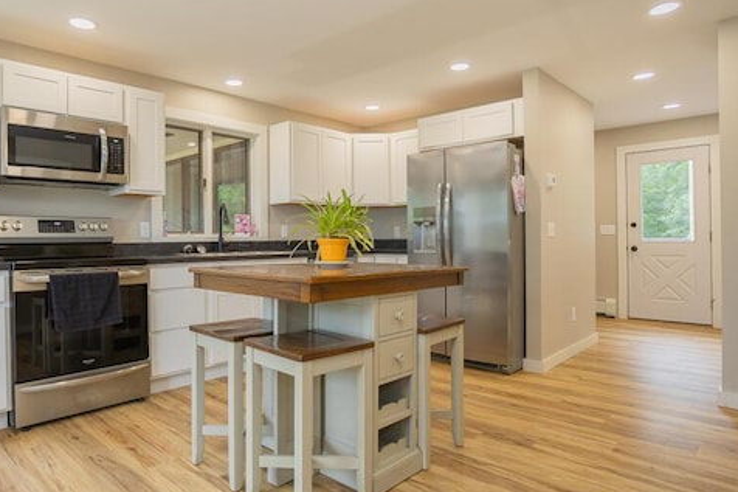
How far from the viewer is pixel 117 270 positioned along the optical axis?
303cm

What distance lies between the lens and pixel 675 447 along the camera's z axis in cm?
266

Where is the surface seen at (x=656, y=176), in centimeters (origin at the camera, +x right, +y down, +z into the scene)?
(354, -87, 641)

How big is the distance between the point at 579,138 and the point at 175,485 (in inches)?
174

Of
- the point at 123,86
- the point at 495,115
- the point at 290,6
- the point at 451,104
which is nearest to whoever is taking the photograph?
the point at 290,6

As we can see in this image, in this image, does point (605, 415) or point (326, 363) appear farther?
point (605, 415)

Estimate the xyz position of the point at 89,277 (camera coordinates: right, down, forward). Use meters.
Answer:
(-1.72, 0.19, 2.87)

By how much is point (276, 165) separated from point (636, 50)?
3.08 meters

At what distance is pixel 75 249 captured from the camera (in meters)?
3.29

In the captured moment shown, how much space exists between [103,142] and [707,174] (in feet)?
21.1

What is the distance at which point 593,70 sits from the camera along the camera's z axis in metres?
4.13

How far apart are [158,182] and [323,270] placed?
2.14 metres

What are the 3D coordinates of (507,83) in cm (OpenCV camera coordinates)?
(120, -142, 439)

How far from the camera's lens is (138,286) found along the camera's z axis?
317 cm

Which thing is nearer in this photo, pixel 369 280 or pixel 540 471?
pixel 369 280

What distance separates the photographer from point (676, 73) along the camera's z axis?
14.2 feet

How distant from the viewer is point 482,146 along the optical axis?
401cm

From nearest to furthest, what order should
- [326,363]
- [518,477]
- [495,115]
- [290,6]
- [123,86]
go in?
[326,363] < [518,477] < [290,6] < [123,86] < [495,115]

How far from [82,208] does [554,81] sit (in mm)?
3926

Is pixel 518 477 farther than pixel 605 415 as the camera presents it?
No

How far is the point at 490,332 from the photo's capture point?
4.02 m

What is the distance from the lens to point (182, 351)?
3499mm

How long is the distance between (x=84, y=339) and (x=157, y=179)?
1.29 m
